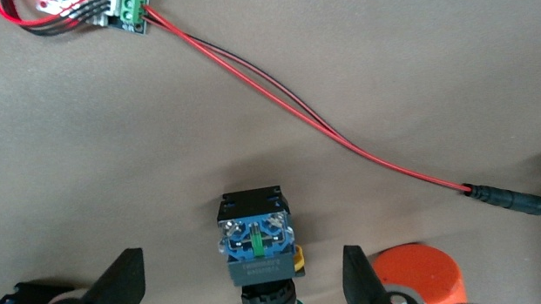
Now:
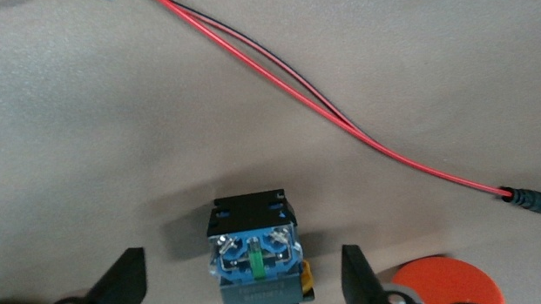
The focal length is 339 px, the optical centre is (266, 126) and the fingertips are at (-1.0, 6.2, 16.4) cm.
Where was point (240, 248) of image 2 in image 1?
[244, 231]
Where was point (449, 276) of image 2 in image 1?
[422, 261]
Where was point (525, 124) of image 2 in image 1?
[480, 131]
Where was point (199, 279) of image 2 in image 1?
[211, 256]
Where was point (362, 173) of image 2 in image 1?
[345, 172]
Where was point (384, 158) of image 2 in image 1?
[363, 159]
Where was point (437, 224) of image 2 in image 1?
[410, 215]
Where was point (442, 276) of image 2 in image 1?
[417, 261]
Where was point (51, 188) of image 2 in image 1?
[91, 185]
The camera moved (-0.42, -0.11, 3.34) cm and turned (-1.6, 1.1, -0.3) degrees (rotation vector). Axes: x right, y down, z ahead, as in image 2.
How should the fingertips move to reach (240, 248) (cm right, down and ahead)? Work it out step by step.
In image 1: (244, 231)
Lens distortion: small
Without the rotation = (244, 231) rotated by (1.6, -1.1, 0.3) degrees = (237, 221)
Parallax in y = 221 − 248 = -27 px
Pixels from centre = 221 − 126 = 95 px
Depth = (focal length × move down − pixels from centre × move ahead) ÷ parallax = (339 × (-0.11) − 95 × 3.34) ÷ (-27) = (-37.29 − 317.3) ÷ (-27) = -354.59 ÷ (-27) = 13.1 cm
Right of the camera = (x − centre x) × depth ÷ focal length = (240 − 266) × 13.1 ÷ 339 = -1.0 cm
Down from the camera = (y − centre y) × depth ÷ focal length = (248 − 126) × 13.1 ÷ 339 = 4.7 cm
From the fingertips = (right, down, depth) − fingertips = (-1.0, 4.7, 13.1) − (-1.0, 6.2, 16.4) = (0.0, -1.5, -3.3) cm
Between the fingers? maybe
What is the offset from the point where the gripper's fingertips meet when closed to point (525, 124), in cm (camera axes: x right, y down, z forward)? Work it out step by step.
In image 1: (480, 131)
Lens distortion: small
Without the rotation = (480, 131) rotated by (1.6, -1.1, 0.3) degrees = (471, 123)
Parallax in x = 471 − 525 = -54 px
Pixels from centre = 471 − 266 = 205 px
Depth = (focal length × move right − pixels from centre × move ahead) ÷ parallax = (339 × (-0.42) − 205 × 3.34) ÷ (-54) = (-142.38 − 684.7) ÷ (-54) = -827.08 ÷ (-54) = 15.3 cm
Right of the camera = (x − centre x) × depth ÷ focal length = (525 − 266) × 15.3 ÷ 339 = 11.7 cm
Down from the camera = (y − centre y) × depth ÷ focal length = (124 − 126) × 15.3 ÷ 339 = -0.1 cm
From the fingertips = (right, down, depth) − fingertips = (11.7, -0.1, 15.3) − (-1.0, 6.2, 16.4) = (12.7, -6.3, -1.1) cm
Between the fingers? no
